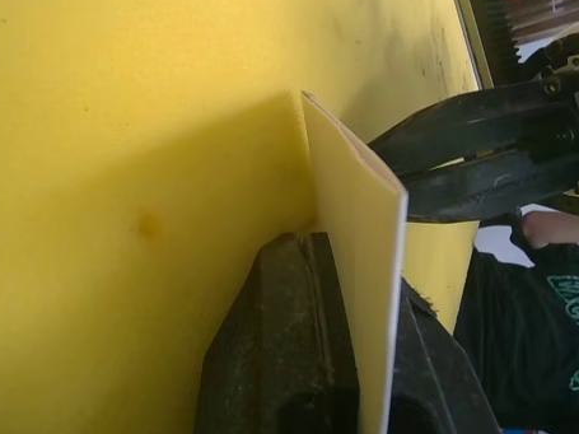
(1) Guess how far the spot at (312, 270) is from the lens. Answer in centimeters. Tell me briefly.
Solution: Maybe 7.8 cm.
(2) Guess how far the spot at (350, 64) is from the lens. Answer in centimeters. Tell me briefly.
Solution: It's about 14.5 cm away.
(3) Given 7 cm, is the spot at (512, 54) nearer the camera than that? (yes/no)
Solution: no
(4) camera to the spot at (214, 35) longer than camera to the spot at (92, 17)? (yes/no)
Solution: yes
